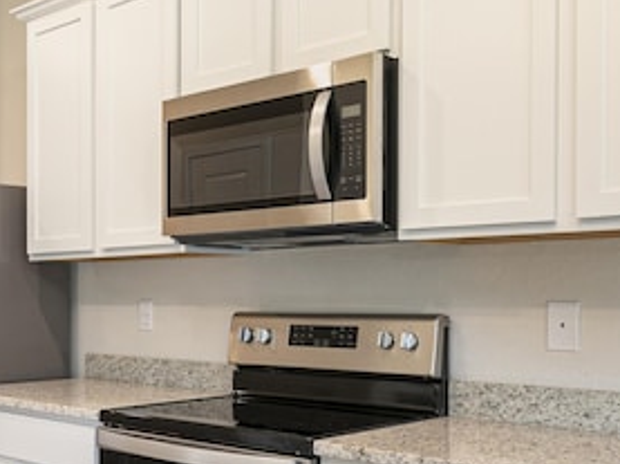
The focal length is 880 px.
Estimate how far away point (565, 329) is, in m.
2.100
